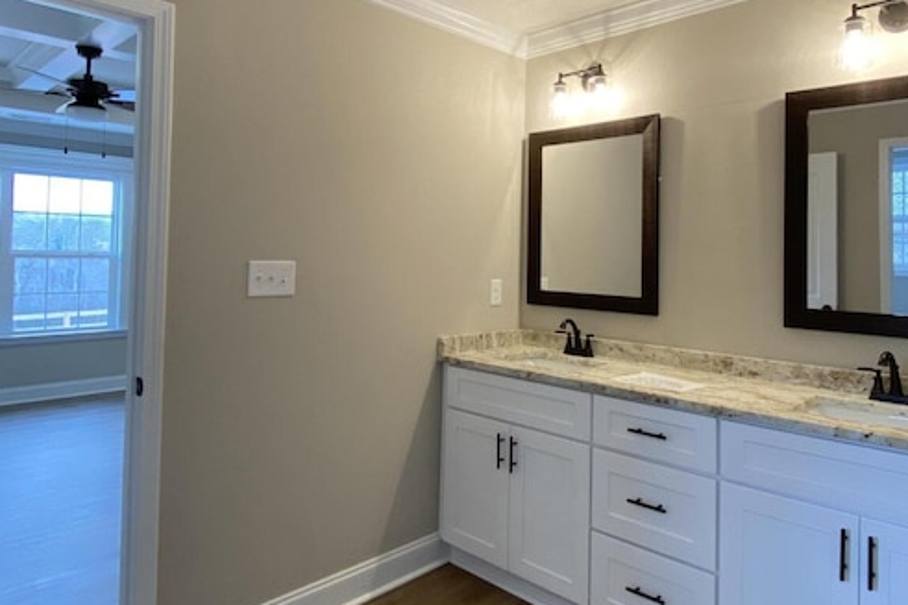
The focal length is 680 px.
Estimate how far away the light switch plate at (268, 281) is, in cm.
239.6
